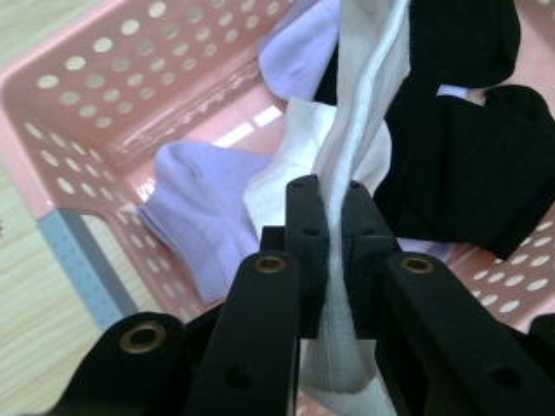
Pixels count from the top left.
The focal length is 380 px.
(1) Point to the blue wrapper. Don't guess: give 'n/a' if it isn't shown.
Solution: n/a
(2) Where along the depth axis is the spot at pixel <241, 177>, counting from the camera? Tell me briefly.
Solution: Looks like 231 millimeters.
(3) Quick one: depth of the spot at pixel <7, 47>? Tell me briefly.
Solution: Roughly 260 millimeters from the viewpoint.
